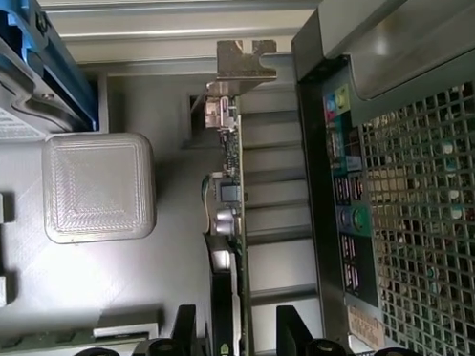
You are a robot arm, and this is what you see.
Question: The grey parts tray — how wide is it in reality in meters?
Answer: Around 0.03 m.

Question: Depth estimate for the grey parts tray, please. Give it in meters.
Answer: Around 0.10 m.

